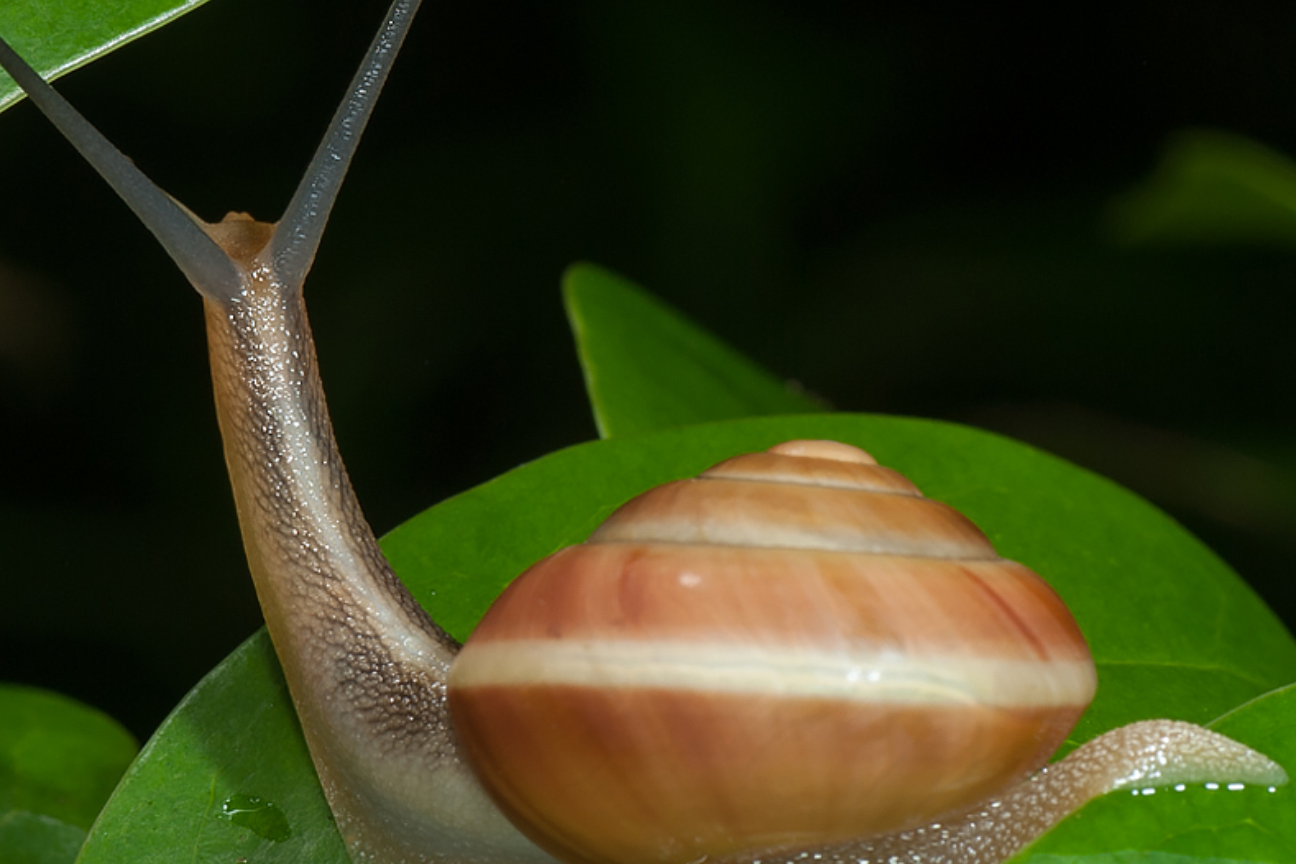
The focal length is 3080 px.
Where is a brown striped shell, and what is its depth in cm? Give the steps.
Location: (764, 669)
Endpoints: (455, 726), (1066, 620)
Span in the image = √((1066 - 455)² + (726 - 620)²) = 620 px
Actual span ≈ 2.4 cm
Depth = focal length × actual span / span in the image = 3080 × 2.4 / 620 = 11.9 cm
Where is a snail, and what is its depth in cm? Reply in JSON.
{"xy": [644, 648], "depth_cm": 12.0}
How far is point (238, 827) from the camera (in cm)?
11.9
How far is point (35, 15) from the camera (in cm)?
12.2
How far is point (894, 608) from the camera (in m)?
0.119
